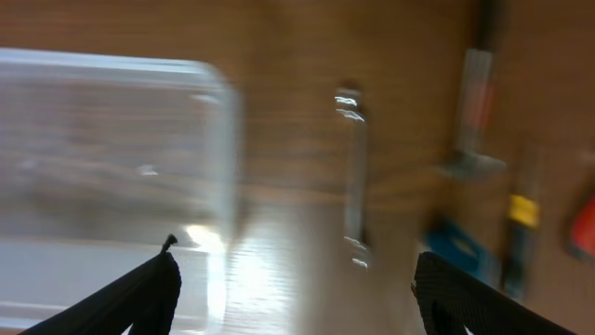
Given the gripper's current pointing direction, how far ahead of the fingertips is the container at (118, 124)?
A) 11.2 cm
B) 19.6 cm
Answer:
B)
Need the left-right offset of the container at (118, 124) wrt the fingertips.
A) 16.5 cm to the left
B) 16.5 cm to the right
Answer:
A)
